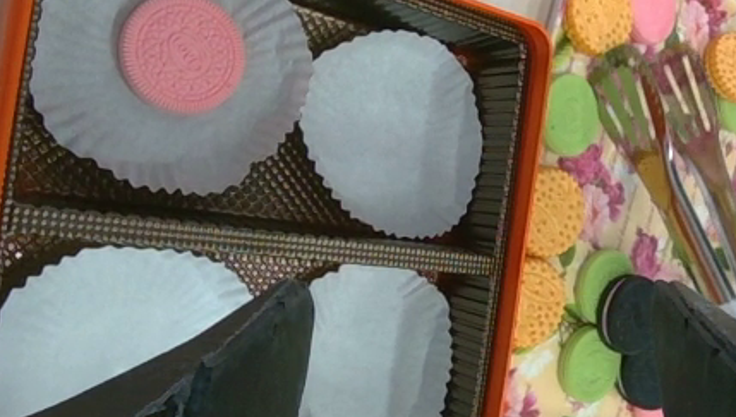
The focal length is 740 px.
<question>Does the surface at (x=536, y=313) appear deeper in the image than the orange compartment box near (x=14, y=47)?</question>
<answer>Yes</answer>
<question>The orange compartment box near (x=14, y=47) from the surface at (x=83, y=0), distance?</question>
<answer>5.0 centimeters</answer>
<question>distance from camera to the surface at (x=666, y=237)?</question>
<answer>44.9 centimeters</answer>
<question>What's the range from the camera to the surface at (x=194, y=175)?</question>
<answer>28.6 centimeters</answer>
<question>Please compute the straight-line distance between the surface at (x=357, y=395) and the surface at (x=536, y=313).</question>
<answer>10.6 centimeters</answer>
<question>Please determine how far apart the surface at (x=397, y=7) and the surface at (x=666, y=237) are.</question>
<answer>25.0 centimeters</answer>
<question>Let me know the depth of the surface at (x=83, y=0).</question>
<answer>26.6 centimeters</answer>
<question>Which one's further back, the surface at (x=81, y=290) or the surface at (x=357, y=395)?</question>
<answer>The surface at (x=357, y=395)</answer>
